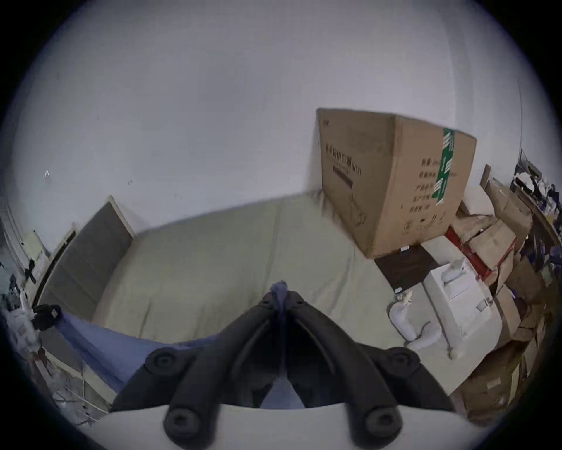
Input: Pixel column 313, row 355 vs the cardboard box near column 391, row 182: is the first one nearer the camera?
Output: Yep.
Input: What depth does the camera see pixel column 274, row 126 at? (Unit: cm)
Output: About 78.5 cm.
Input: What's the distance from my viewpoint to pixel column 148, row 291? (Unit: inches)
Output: About 22.5 in.
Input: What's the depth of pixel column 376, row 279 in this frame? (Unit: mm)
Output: About 500 mm.
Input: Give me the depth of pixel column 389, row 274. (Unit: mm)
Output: About 504 mm.
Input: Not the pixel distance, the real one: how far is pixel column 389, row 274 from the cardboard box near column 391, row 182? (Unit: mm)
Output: About 330 mm.
